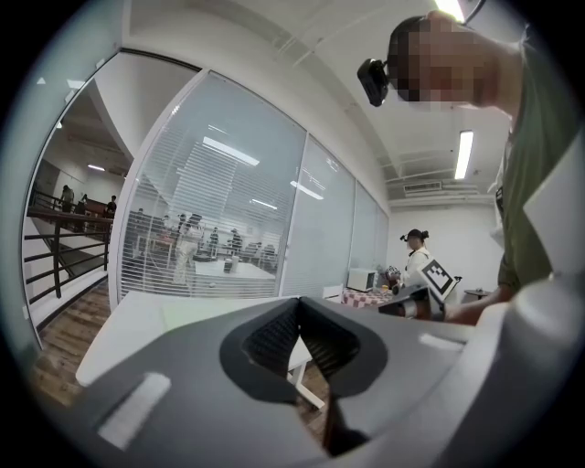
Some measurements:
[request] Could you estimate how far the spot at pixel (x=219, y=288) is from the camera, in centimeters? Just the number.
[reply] 74.5
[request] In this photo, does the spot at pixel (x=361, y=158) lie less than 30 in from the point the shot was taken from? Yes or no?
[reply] no
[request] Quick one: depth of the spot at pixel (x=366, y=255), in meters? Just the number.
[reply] 1.848
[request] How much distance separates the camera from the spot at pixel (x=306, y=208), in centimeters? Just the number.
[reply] 110.8
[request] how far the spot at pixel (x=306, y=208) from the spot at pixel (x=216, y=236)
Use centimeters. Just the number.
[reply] 70.2
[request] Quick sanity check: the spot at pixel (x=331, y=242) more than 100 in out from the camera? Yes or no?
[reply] no
